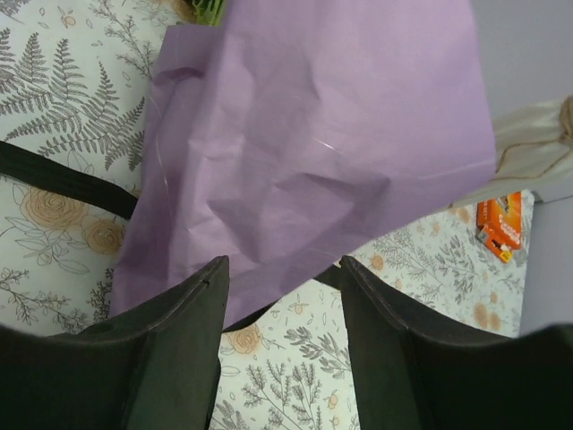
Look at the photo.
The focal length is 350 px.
range to the purple paper seen at (313, 134) ... 17.7 centimeters
point (134, 266) depth from viewpoint ... 24.4 centimeters
farther item, point (288, 71) vs point (62, 153) ... point (62, 153)
depth to point (383, 330) ... 8.2 centimeters
point (188, 254) distance to camera ... 19.7 centimeters
